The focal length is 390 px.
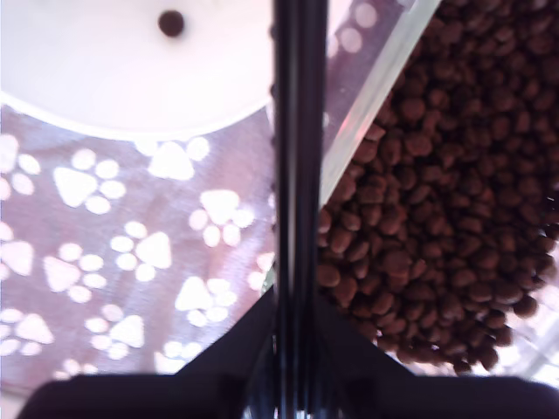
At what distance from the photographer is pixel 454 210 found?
16.2cm

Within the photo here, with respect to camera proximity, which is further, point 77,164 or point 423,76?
point 77,164

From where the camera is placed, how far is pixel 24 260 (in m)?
0.205

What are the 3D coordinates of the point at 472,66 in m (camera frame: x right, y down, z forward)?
(0.072, -0.056, 0.154)

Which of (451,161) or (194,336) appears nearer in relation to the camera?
(451,161)

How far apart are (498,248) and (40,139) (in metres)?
0.206

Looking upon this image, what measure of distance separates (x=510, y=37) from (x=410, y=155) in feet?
0.184

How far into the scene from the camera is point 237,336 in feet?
0.303

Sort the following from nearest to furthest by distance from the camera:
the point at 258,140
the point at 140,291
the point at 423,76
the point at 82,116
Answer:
the point at 82,116
the point at 423,76
the point at 258,140
the point at 140,291

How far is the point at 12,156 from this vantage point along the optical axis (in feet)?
0.610

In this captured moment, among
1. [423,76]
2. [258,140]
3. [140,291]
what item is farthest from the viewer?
[140,291]

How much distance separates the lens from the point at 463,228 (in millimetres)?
161

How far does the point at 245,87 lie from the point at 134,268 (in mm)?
125

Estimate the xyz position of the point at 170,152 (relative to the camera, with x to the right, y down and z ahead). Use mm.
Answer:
(-54, -28, 187)

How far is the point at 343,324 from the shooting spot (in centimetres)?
10.1

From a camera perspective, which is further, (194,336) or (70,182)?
(194,336)

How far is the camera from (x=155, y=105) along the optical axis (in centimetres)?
12.8

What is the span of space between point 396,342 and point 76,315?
0.169 meters

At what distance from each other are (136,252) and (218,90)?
11.2cm

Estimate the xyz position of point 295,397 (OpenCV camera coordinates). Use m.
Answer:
(0.002, 0.045, 0.096)

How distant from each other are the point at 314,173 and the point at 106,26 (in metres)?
0.102

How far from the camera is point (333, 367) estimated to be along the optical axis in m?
0.079

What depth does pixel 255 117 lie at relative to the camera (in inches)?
7.13
